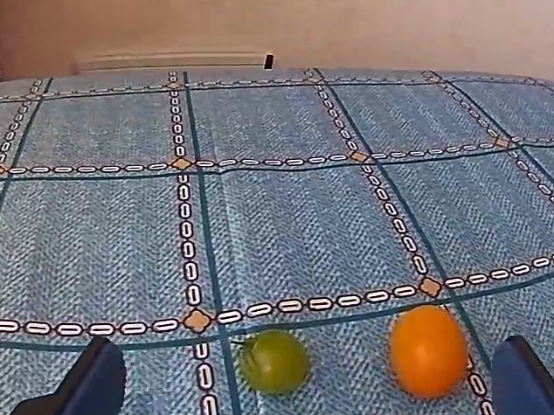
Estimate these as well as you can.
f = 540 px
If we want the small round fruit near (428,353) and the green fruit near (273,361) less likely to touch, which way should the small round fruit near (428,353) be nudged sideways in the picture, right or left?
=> Right
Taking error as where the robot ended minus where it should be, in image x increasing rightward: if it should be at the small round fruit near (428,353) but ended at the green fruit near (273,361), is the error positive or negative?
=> Negative
